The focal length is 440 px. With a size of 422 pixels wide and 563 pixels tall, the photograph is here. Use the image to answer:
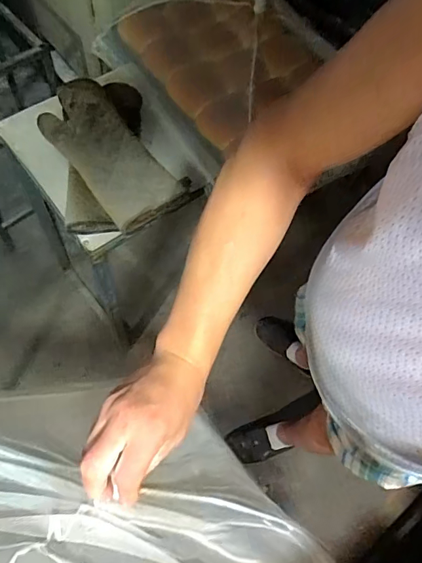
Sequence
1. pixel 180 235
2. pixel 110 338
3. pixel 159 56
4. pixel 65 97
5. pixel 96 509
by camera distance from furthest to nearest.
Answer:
pixel 180 235 → pixel 110 338 → pixel 159 56 → pixel 65 97 → pixel 96 509

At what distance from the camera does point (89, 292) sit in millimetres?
1666

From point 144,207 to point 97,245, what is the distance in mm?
126

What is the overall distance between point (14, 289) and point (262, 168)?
5.066 ft

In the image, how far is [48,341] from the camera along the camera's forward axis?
1.610 meters

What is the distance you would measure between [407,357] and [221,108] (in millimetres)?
847

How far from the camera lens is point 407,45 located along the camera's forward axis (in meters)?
0.304

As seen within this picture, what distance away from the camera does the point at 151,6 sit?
1086 millimetres

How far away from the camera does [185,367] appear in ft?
1.417

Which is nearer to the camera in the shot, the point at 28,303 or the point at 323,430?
the point at 323,430

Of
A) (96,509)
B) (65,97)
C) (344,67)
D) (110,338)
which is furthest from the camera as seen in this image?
(110,338)

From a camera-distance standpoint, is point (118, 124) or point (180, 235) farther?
point (180, 235)

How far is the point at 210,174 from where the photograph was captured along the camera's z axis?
1.014m

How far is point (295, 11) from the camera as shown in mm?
1135

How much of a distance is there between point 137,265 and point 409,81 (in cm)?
149.4

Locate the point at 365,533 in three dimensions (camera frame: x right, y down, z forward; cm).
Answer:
(48.1, 78.3, 137.3)

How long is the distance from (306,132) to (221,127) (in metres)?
0.720

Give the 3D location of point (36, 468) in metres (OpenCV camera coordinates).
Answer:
(-0.170, 0.182, 0.430)

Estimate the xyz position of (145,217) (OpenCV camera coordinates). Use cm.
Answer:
(-13.2, -12.9, 88.6)

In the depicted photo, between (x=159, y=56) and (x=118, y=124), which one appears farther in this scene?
(x=159, y=56)

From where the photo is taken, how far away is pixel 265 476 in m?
1.442

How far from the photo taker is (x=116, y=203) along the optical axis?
2.887ft

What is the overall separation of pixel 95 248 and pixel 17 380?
0.885 meters
